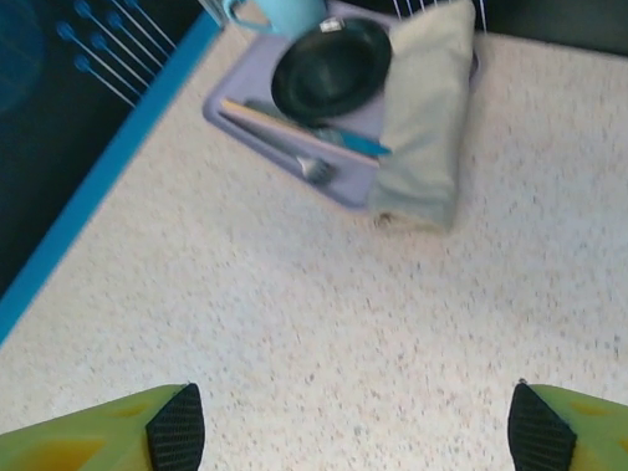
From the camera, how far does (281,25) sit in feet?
1.98

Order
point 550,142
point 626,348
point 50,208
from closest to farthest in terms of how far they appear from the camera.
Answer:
point 626,348
point 550,142
point 50,208

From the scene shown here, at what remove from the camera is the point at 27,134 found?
0.64 meters

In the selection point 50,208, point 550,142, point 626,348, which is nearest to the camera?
point 626,348

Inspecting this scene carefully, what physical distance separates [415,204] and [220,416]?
27.3 centimetres

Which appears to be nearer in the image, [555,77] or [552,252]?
[552,252]

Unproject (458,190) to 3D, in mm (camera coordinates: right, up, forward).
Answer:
(139, 43, 459)

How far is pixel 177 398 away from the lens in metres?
0.09

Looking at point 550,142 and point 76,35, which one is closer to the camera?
point 550,142

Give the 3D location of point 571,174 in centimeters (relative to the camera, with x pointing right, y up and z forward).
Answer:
(23.1, 5.5, 41.9)

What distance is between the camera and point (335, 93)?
0.56 metres

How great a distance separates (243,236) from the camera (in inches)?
21.48

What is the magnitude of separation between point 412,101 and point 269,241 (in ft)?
0.69

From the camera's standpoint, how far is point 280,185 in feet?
1.81

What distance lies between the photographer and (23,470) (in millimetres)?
68

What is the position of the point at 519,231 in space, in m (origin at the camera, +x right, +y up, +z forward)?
(0.182, 0.003, 0.420)

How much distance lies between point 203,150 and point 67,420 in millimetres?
574

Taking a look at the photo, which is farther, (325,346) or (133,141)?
(133,141)

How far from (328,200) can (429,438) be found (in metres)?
0.25

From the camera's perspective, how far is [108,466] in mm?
64

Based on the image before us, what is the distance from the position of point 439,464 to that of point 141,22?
2.198 feet

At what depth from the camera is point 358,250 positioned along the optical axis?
48.0 centimetres

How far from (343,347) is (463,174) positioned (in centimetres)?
20.0
